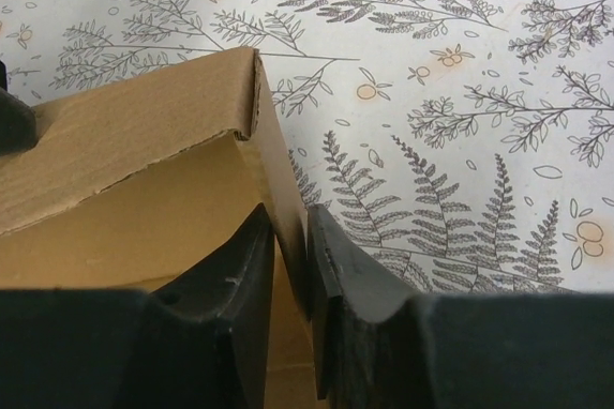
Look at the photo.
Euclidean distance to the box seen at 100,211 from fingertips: 74 millimeters
